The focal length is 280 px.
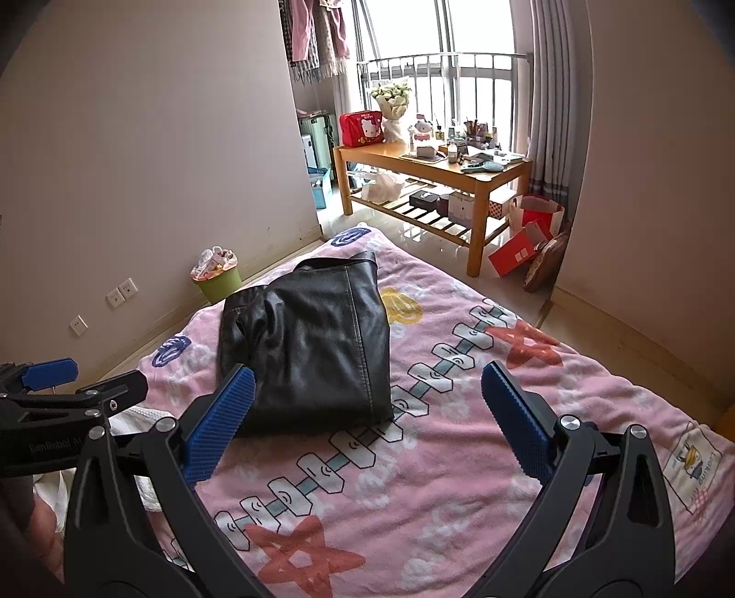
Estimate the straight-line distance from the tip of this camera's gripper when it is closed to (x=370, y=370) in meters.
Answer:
0.33

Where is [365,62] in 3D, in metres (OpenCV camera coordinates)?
(-0.027, -1.816, 1.769)

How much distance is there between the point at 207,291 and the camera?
1188 millimetres

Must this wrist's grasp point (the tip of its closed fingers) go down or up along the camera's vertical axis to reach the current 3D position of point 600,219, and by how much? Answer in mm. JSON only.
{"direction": "up", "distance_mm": 290}

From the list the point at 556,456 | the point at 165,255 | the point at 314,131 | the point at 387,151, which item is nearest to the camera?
the point at 556,456

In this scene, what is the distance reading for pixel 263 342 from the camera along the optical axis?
0.49 meters

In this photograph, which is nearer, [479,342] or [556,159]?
[479,342]

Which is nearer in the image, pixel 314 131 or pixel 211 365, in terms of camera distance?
pixel 211 365

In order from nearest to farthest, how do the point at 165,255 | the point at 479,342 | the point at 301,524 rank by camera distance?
the point at 301,524
the point at 479,342
the point at 165,255

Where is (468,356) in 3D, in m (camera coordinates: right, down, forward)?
(0.183, 0.128, 0.488)

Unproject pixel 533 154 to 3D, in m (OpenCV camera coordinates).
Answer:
(0.884, -0.711, 1.222)

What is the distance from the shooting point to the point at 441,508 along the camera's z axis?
28.1cm

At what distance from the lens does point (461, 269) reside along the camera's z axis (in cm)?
140.3

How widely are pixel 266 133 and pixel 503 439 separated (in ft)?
5.03

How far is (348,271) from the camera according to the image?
2.059 feet

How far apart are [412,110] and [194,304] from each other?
1.82m

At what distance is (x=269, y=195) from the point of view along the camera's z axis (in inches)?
55.84

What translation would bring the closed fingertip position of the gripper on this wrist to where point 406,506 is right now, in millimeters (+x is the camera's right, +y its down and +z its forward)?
(51, 262, 170)

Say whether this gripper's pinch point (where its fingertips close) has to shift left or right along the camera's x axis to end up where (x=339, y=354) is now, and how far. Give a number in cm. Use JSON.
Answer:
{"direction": "left", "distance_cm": 5.0}

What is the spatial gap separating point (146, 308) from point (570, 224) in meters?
2.22

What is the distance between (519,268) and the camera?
4.307ft

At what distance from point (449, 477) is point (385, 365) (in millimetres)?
213

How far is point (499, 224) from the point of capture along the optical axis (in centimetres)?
142.6

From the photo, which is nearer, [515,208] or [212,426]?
[212,426]

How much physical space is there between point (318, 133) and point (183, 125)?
1397 mm

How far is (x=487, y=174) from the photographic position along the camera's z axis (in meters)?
1.08

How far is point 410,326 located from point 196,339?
0.48m
